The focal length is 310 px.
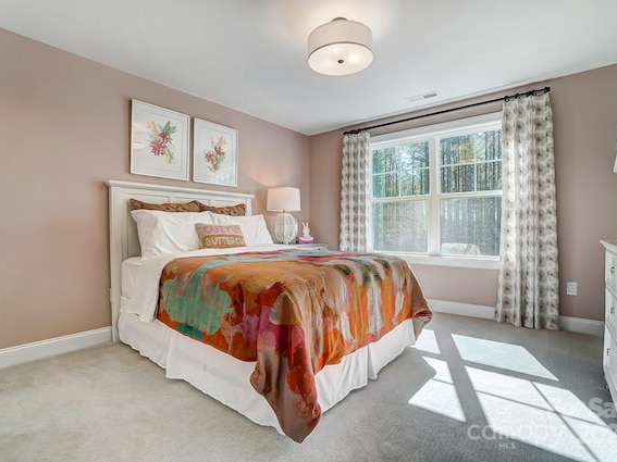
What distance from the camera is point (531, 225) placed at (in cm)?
303

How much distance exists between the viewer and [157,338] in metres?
2.21

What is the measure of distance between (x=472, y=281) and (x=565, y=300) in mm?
812

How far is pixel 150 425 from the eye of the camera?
1543 mm

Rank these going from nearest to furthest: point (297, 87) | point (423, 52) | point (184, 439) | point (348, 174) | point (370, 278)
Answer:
point (184, 439) < point (370, 278) < point (423, 52) < point (297, 87) < point (348, 174)

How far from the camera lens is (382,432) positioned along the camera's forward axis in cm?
148

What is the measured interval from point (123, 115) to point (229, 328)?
2398mm

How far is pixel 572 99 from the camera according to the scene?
2.91m

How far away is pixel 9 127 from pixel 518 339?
4362mm

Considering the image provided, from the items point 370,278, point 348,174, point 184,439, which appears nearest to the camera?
point 184,439

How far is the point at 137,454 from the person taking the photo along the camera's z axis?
1344 millimetres

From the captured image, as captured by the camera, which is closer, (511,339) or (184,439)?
(184,439)

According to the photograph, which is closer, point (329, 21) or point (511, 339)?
point (329, 21)

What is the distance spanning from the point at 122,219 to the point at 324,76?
7.48 ft

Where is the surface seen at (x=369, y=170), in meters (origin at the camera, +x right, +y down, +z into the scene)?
(0.83, -0.83, 4.25)

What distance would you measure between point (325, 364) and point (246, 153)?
307 centimetres

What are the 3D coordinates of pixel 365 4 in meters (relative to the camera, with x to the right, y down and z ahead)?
(0.36, -1.45, 2.00)

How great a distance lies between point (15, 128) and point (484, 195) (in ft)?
14.1

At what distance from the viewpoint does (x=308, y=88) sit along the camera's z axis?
3227 mm

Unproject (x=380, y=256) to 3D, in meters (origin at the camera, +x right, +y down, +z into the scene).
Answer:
(0.56, 0.19, 2.41)

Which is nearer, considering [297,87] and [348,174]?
[297,87]

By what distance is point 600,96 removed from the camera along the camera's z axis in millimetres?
2795

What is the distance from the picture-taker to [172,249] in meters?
2.61
